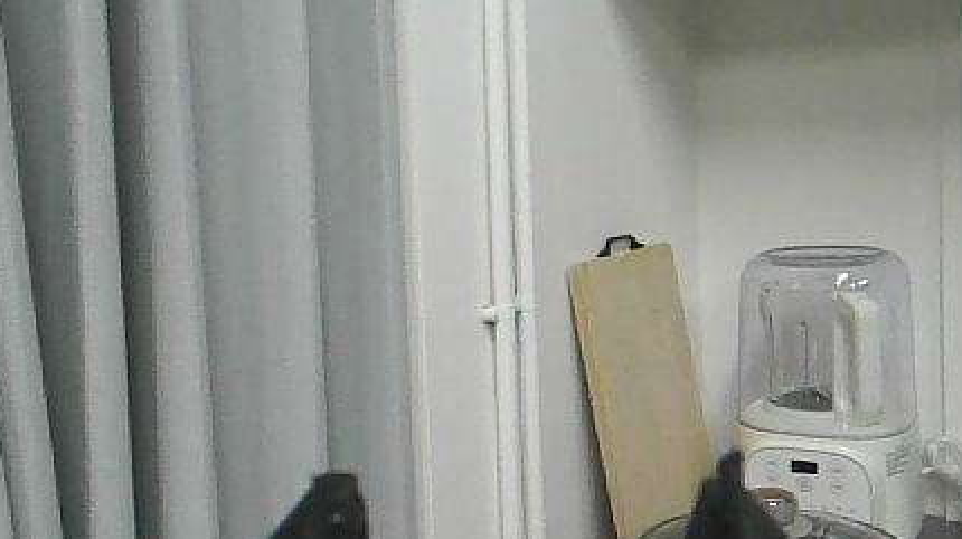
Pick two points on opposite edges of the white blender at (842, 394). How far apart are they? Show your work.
Physical span ≈ 20.2 cm
Opposite edges: (739, 394), (913, 394)
Span in the image = 913 − 739 = 174 px
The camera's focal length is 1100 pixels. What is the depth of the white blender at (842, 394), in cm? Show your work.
Distance = focal length × physical span / span in the image = 1100 × 20.2 / 174 = 127.7 cm
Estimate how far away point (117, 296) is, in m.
0.690
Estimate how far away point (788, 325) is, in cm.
131.9
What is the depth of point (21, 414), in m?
0.620
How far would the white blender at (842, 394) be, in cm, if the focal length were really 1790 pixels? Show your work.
Distance = focal length × physical span / span in the image = 1790 × 20.2 / 174 = 207.8 cm
